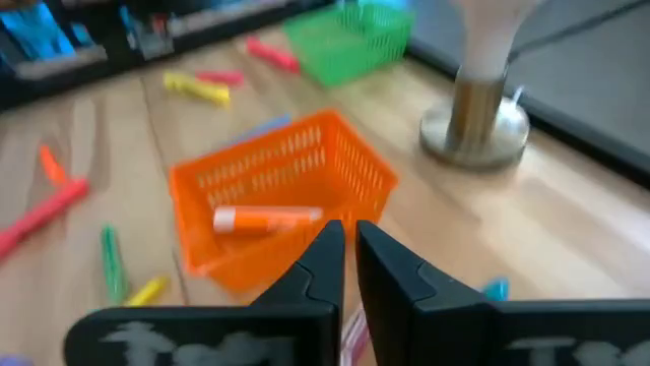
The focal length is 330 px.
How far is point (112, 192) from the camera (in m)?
0.346
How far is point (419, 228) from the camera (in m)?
0.270
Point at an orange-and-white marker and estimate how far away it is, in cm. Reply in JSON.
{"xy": [238, 219], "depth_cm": 27.6}
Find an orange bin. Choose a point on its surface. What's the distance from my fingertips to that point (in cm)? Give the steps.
Where the fingertips would meet: at (355, 236), depth: about 10.9 cm
Orange bin: at (310, 166), depth: about 31.8 cm
Ahead = object depth - fingertip depth = 31.8 - 10.9 = 20.9 cm
Right of the fingertips: about -2.3 cm
Down from the fingertips: about -3.2 cm
Distance = sqrt(ahead^2 + right^2 + down^2) = sqrt(20.9^2 + (-2.3)^2 + (-3.2)^2) = 21.3 cm
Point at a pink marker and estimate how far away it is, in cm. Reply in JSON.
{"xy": [278, 57], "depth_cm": 48.9}
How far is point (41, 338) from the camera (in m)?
0.243
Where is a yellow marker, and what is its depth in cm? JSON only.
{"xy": [179, 82], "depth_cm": 47.2}
